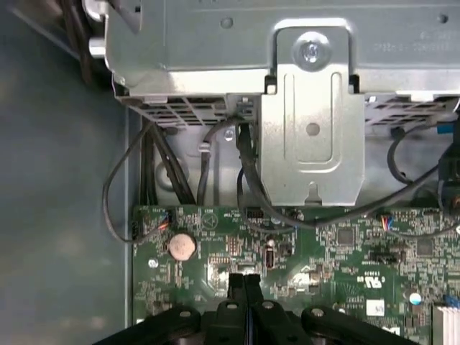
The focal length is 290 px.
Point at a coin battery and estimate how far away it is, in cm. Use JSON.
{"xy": [181, 246], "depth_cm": 21.3}
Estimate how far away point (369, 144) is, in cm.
22.7
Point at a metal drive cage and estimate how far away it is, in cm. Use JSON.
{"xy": [313, 137], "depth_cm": 13.3}
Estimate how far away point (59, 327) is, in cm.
13.6
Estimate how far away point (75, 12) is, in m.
0.124
